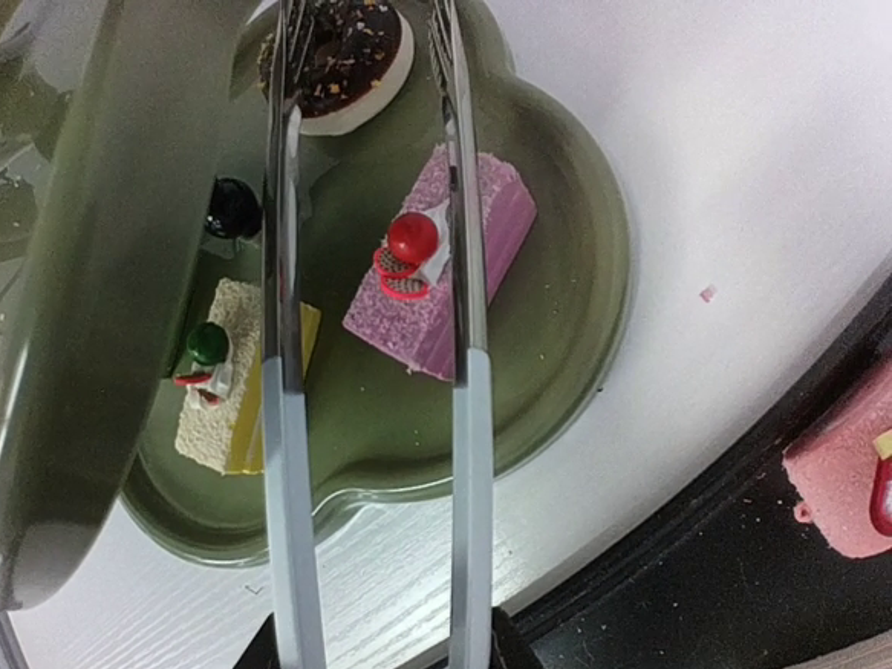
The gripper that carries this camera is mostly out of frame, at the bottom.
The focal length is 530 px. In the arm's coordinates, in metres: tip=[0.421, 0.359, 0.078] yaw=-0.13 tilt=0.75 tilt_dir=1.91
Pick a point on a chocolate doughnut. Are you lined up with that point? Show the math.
Chocolate doughnut: pixel (363, 45)
Spot straight below the gripper: (388, 636)
Error right in the image ≈ -0.025 m
Error up in the image ≈ 0.187 m
Image right, in the arm's axes = (cos(yaw), sin(yaw)) = (cos(-0.13), sin(-0.13)) = (0.992, -0.130)
Image up, in the arm's axes = (-sin(yaw), cos(yaw)) = (0.130, 0.992)
Move = error right × image right + error up × image up = -0.025 × (0.992, -0.130) + 0.187 × (0.130, 0.992) = (0.000, 0.189) m
Target = tip + move = (0.421, 0.359) + (0.000, 0.189) = (0.421, 0.548) m
Distance to move = √(0.000² + 0.189²) = 0.189 m
Lined up (within 0.02 m)? 0.189 ≥ 0.02, so no
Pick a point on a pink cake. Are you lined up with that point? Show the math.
Pink cake: pixel (410, 329)
Spot straight below the gripper: (388, 636)
Error right in the image ≈ -0.009 m (measured parallel to the ground, though from here the point appears right of the landing spot)
Error up in the image ≈ 0.071 m
Image right, in the arm's axes = (cos(yaw), sin(yaw)) = (cos(-0.13), sin(-0.13)) = (0.992, -0.130)
Image up, in the arm's axes = (-sin(yaw), cos(yaw)) = (0.130, 0.992)
Move = error right × image right + error up × image up = -0.009 × (0.992, -0.130) + 0.071 × (0.130, 0.992) = (0.000, 0.072) m
Target = tip + move = (0.421, 0.359) + (0.000, 0.072) = (0.421, 0.431) m
Distance to move = √(0.000² + 0.072²) = 0.072 m
Lined up (within 0.02 m)? 0.072 ≥ 0.02, so no
